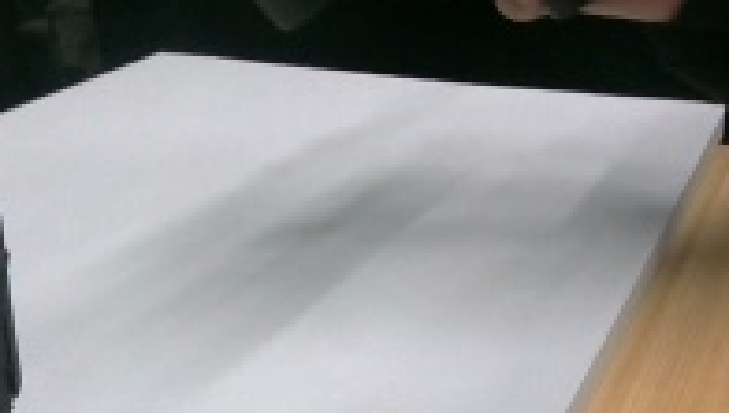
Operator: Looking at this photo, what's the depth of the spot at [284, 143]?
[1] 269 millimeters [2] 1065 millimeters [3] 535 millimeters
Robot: [3]
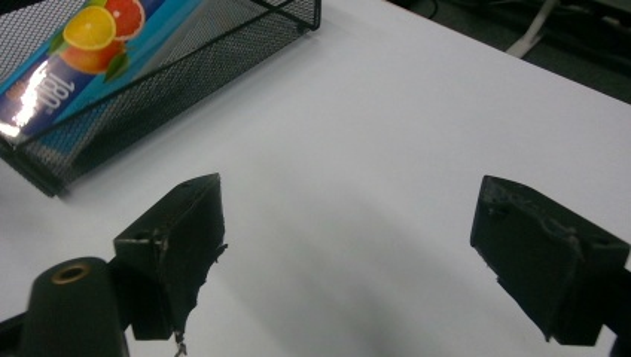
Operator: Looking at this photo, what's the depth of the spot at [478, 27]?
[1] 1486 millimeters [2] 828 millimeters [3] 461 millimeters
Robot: [1]
